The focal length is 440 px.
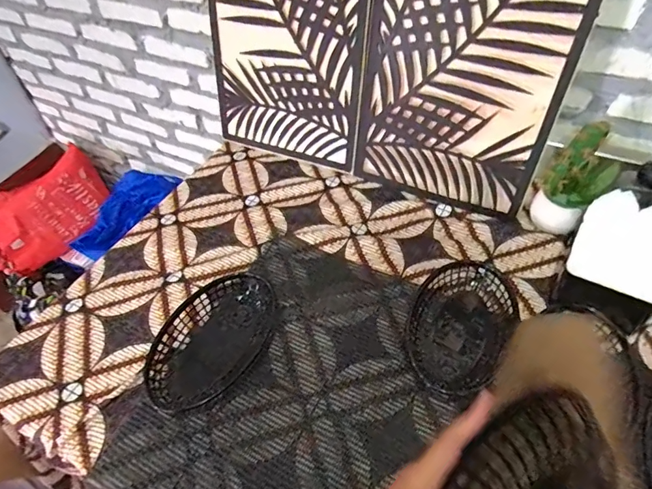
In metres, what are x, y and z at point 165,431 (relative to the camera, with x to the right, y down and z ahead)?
(-0.196, 0.228, 0.530)

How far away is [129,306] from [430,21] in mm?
617

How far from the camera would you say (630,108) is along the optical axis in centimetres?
66.4

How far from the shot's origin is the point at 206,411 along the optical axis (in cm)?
54.4

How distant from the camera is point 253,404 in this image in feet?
1.802

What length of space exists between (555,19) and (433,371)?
482 millimetres

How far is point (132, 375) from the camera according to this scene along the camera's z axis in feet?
1.888

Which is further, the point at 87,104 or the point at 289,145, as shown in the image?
the point at 87,104

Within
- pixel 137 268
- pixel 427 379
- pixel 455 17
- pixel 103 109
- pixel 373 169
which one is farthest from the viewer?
pixel 103 109

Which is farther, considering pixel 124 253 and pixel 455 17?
pixel 124 253

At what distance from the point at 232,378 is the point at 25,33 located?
125.0 centimetres

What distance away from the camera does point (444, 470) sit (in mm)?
314

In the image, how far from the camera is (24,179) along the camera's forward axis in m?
1.598

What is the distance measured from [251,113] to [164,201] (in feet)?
0.796

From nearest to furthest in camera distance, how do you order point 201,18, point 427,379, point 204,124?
point 427,379, point 201,18, point 204,124

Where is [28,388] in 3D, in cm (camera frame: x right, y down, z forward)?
(-39.6, 19.1, 57.0)

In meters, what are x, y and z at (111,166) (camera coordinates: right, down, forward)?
(-0.760, -0.275, 1.524)

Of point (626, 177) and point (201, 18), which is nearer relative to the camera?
point (626, 177)

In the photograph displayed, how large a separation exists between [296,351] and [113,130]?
1.137m

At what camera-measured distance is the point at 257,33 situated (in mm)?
799

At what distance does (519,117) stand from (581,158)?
0.105 meters

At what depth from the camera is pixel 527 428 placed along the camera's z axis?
0.301 metres

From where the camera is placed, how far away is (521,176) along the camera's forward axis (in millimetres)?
703
